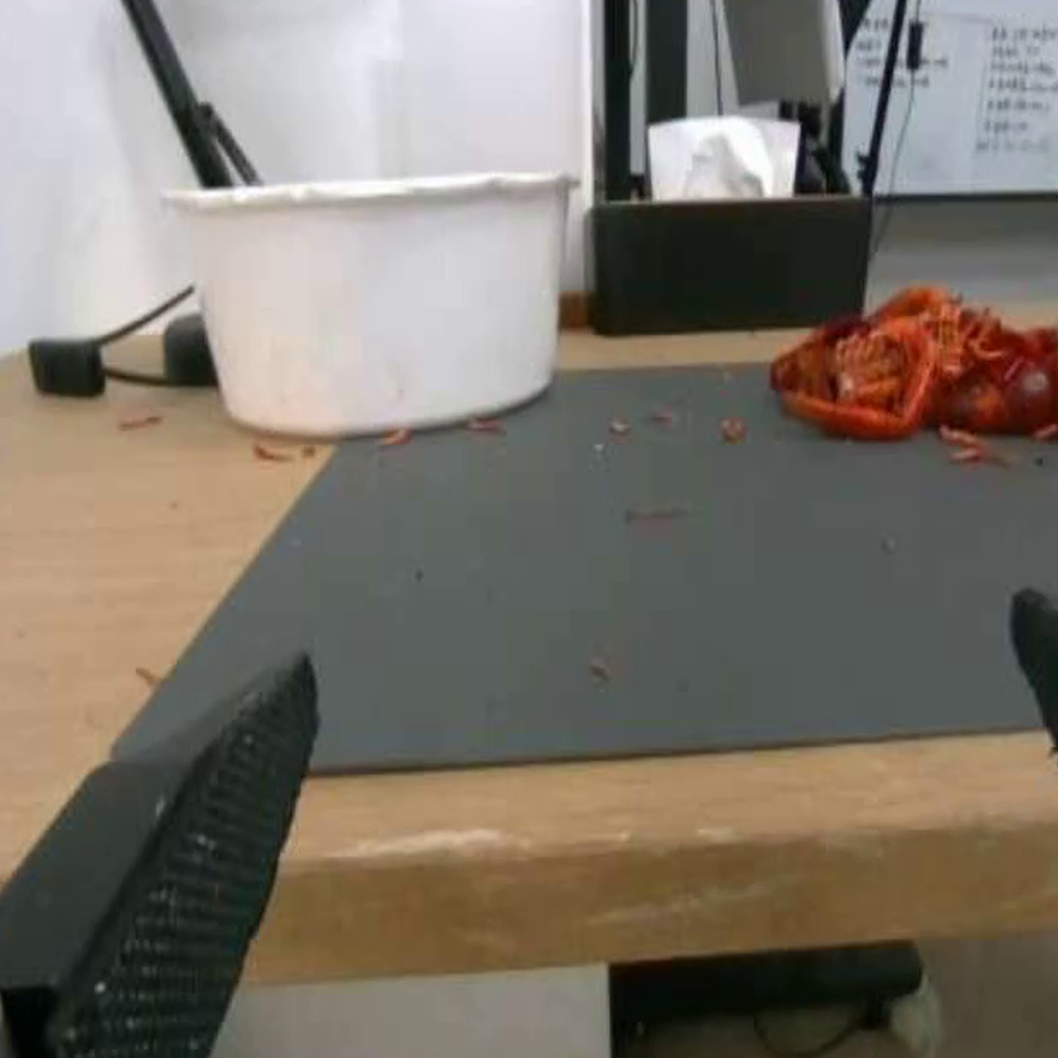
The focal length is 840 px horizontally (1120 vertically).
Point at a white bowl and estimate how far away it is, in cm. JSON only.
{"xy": [368, 308], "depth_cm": 38.8}
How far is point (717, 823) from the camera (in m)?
0.171
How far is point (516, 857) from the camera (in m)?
0.168
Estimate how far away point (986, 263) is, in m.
2.735
